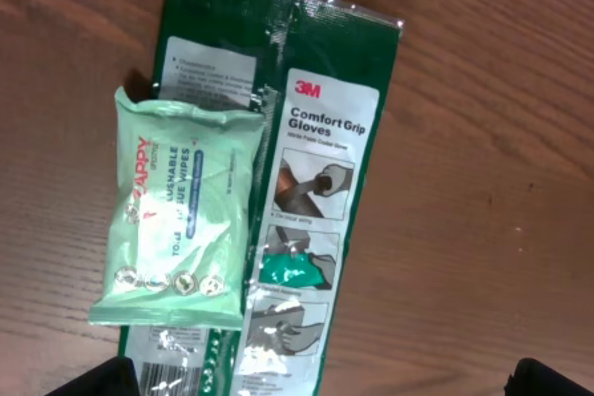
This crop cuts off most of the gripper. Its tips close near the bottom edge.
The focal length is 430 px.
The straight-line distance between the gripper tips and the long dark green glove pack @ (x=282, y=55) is eight inches.
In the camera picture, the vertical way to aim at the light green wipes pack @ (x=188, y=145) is up.
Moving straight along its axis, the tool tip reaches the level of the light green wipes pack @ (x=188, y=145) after six inches.
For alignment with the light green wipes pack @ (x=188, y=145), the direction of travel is left.
